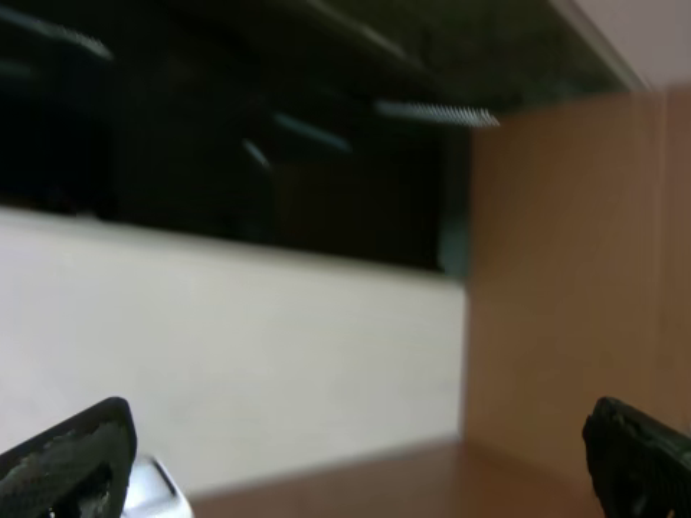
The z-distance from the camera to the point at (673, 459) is 68 millimetres.
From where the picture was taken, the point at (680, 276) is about 770 millimetres away.
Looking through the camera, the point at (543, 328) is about 957 millimetres away.
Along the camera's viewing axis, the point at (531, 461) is 973 millimetres out.
